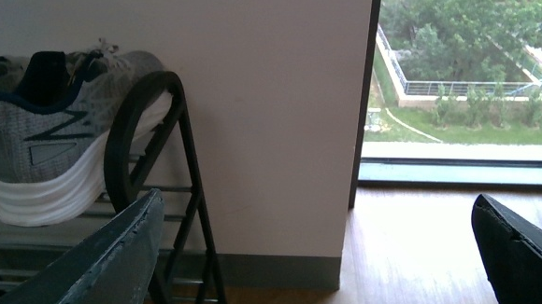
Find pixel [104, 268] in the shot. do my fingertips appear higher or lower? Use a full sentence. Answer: In the shot, the fingertips appear higher than pixel [104, 268].
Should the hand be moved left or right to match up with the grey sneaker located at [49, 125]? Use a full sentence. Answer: The grey sneaker located at [49, 125] is positioned to the gripper's left.
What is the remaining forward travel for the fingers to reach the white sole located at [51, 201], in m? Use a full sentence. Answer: The fingertips would draw level with the white sole located at [51, 201] after a forward move of 0.152m.
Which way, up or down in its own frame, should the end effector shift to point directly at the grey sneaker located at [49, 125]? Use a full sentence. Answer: In gripper coordinates, the vertical direction toward the grey sneaker located at [49, 125] is down.
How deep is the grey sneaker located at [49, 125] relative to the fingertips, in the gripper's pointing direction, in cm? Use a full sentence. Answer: In the pointing direction, the distance still to close between the jaws and the grey sneaker located at [49, 125] is 17.9cm.
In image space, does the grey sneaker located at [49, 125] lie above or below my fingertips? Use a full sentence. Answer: The grey sneaker located at [49, 125] appears above the fingertips in the picture.
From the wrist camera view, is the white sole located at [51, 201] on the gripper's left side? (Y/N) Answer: Y
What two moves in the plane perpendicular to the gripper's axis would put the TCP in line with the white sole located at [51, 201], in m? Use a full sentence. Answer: To center the white sole located at [51, 201] on the tool axis, the gripper moves 0.202m left and 0.140m down.
